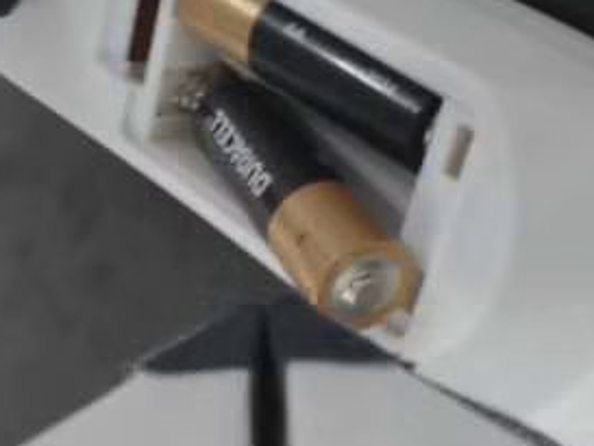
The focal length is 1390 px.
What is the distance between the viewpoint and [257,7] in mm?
191

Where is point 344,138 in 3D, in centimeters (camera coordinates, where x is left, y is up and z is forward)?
(-0.6, 1.1, 18.9)

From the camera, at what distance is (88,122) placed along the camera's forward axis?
21.8cm

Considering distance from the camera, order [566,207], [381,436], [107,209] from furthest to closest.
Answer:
[107,209]
[566,207]
[381,436]

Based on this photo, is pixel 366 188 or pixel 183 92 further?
pixel 183 92

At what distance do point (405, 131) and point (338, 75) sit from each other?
0.01 meters

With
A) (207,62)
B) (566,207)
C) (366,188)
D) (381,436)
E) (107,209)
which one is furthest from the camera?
(107,209)

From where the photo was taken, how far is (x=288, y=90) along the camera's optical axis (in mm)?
191

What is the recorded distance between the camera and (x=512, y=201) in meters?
0.16

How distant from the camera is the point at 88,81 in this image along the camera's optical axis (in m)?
0.22

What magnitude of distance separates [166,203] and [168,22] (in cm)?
5.0

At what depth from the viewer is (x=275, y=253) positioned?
0.610 feet

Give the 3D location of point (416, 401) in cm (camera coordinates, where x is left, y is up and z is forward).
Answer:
(-0.8, -1.2, 9.1)

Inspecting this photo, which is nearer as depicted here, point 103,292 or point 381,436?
point 381,436

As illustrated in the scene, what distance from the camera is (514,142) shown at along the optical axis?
162 millimetres

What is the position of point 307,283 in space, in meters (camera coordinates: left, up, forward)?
(-0.001, -0.008, 0.174)

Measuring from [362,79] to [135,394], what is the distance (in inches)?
3.61

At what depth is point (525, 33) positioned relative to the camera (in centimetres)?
17.2

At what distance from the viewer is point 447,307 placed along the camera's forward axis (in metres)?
0.17

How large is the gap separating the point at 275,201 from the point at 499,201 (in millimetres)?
33

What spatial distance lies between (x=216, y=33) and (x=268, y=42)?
1.2cm

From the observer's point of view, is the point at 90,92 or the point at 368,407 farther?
the point at 90,92
